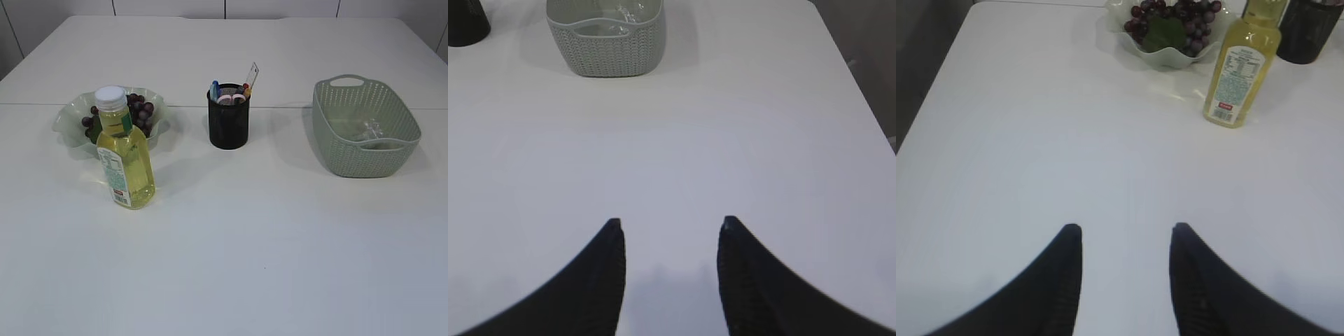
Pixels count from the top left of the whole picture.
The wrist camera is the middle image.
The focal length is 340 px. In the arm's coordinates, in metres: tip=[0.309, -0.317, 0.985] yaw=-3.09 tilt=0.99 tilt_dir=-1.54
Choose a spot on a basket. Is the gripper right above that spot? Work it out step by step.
Basket: pixel (606, 53)
Where the gripper would land: (657, 316)
Gap right in the image ≈ -0.071 m
Gap up in the image ≈ 0.313 m
Image right, in the arm's axes = (cos(yaw), sin(yaw)) = (cos(-3.09), sin(-3.09)) = (-0.999, -0.052)
Image up, in the arm's axes = (-sin(yaw), cos(yaw)) = (0.052, -0.999)
Move = gap right × image right + gap up × image up = -0.071 × (-0.999, -0.052) + 0.313 × (0.052, -0.999) = (0.087, -0.309) m
New position = tip + move = (0.309, -0.317) + (0.087, -0.309) = (0.396, -0.626) m
Length of the move = √(0.087² + (-0.309)²) = 0.321 m
Lined up (within 0.02 m)? 0.321 ≥ 0.02, so no
